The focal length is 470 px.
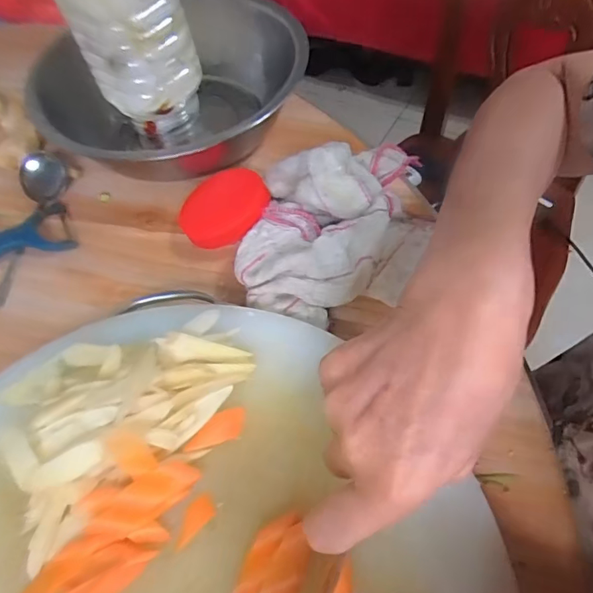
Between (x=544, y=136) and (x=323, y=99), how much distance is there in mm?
1481

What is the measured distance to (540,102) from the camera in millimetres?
300

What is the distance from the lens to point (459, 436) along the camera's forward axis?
0.20 m

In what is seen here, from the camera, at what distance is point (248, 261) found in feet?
1.32

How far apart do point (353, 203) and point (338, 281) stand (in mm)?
71

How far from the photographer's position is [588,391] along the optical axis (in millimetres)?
363

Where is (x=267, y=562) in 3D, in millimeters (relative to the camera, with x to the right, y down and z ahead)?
(-17, 157, 272)

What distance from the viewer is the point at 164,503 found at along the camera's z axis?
0.976 ft

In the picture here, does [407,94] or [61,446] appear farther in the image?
[407,94]

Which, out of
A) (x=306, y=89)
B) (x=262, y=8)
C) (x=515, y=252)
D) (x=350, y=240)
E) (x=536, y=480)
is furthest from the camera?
(x=306, y=89)

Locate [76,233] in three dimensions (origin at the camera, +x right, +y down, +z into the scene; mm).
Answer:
(-219, -62, 478)

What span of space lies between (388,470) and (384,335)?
6.1cm

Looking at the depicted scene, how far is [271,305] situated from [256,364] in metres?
0.06

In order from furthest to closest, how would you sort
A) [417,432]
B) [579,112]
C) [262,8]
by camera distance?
[262,8], [579,112], [417,432]

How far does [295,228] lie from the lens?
0.41 metres

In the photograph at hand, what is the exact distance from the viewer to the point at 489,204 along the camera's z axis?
25.4 cm

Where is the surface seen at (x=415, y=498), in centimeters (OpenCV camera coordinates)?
(5.0, 8.5, 19.5)

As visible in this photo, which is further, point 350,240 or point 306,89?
point 306,89

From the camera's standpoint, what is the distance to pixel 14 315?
431 mm

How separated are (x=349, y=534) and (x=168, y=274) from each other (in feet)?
1.00

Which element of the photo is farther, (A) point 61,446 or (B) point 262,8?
(B) point 262,8

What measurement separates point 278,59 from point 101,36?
0.18 metres

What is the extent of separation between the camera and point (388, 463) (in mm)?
199
